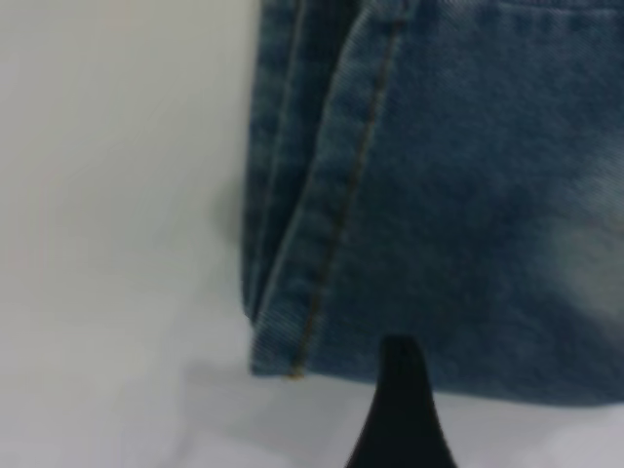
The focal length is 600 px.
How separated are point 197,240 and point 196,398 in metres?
0.051

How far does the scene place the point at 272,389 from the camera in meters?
0.190

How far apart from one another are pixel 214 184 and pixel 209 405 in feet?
0.234

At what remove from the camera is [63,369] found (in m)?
0.194

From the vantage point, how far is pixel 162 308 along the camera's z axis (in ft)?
0.637

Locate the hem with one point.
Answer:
[277, 365]

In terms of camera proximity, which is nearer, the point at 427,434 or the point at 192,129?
the point at 427,434

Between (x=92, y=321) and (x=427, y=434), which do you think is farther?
(x=92, y=321)

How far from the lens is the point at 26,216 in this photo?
0.201 metres

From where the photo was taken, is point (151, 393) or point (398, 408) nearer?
point (398, 408)

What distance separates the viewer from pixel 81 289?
19.7cm

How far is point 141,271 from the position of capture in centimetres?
19.6

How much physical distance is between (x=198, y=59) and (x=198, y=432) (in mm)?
123

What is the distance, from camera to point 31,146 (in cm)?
20.3

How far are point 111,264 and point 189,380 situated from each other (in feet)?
0.151

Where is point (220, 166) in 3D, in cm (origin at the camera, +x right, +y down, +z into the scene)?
(-3.3, -2.5, 19.9)

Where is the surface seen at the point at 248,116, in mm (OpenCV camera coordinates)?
(-24, -42, 200)

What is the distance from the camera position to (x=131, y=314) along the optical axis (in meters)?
0.195
